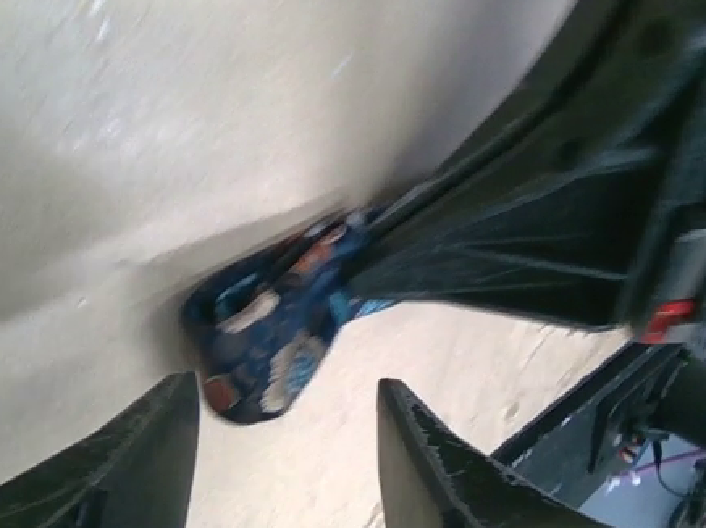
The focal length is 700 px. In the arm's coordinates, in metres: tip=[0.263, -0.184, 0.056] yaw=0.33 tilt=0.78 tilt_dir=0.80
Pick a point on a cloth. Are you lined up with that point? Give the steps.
Cloth: pixel (267, 314)
Where the gripper would land if lowered vertically: (157, 288)
Error right in the image ≈ 0.023 m
Error up in the image ≈ -0.010 m
Image right, in the arm's axes = (cos(yaw), sin(yaw)) = (cos(0.33), sin(0.33)) = (0.946, 0.324)
Image up, in the arm's axes = (-sin(yaw), cos(yaw)) = (-0.324, 0.946)
Move = error right * image right + error up * image up = 0.023 * (0.946, 0.324) + (-0.010) * (-0.324, 0.946) = (0.025, -0.002) m
Goal = tip + move = (0.263, -0.184) + (0.025, -0.002) = (0.288, -0.186) m
Length of the move = sqrt(0.025^2 + (-0.002)^2) = 0.025 m
Lined up (within 0.02 m)? 0.025 >= 0.02, so no
